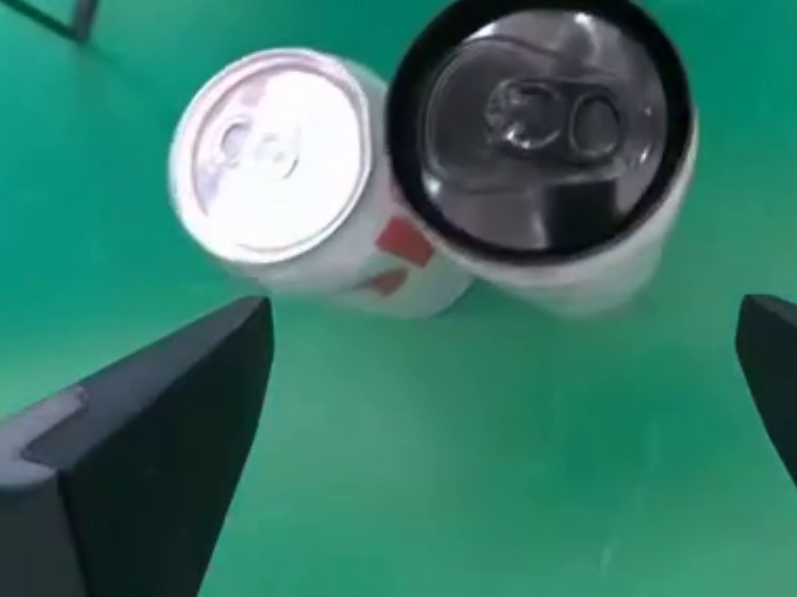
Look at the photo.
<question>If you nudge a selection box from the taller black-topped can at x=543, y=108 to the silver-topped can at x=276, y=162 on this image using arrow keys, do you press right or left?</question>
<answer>Left</answer>
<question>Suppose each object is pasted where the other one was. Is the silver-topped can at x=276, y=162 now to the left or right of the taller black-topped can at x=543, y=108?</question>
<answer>Right</answer>
